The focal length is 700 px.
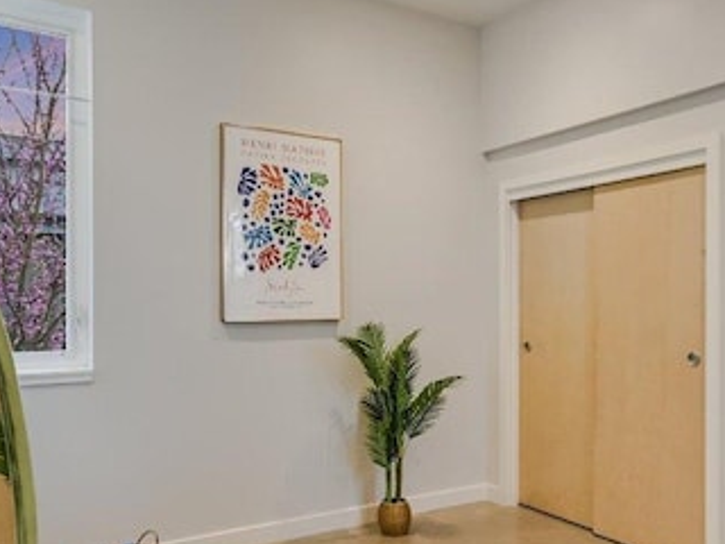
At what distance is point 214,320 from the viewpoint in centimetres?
345

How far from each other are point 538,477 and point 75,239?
2.76 m

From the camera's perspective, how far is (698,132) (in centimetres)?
304

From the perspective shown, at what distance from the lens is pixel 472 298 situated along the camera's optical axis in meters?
4.24

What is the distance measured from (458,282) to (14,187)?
2347mm

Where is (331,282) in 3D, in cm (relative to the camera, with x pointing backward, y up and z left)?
(-373, -6, 15)

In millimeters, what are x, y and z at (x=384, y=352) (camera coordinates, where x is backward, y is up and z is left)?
(-3783, -442, -127)

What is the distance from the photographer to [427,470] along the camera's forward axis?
4020mm

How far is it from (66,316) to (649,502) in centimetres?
286

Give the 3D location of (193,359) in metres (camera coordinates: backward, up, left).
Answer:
(-3.39, -0.42, 0.79)

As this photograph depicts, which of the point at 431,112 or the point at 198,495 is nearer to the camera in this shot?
the point at 198,495

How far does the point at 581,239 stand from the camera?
149 inches

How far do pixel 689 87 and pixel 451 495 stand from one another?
2.56 meters

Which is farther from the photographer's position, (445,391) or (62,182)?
(445,391)

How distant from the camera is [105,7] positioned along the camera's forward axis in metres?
3.29

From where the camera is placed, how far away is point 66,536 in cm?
308

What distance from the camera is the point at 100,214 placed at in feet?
10.6

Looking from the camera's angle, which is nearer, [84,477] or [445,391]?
[84,477]

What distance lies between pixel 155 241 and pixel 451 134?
1.86 metres

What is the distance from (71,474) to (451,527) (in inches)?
75.3

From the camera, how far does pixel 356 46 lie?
3.91 metres
